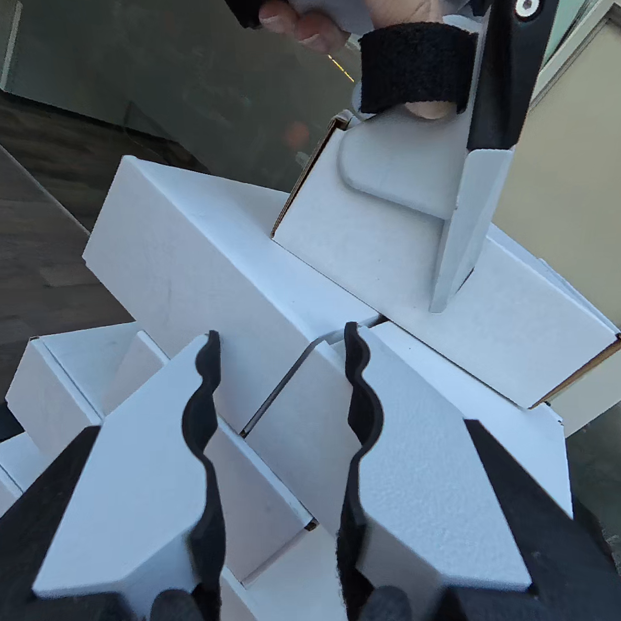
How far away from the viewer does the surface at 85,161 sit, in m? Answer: 3.900 m
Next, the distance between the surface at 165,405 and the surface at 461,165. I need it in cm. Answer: 13.3 cm
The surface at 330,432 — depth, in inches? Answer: 5.4 in
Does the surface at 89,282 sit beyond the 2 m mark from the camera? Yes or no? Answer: yes
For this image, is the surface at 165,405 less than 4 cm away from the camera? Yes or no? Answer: no
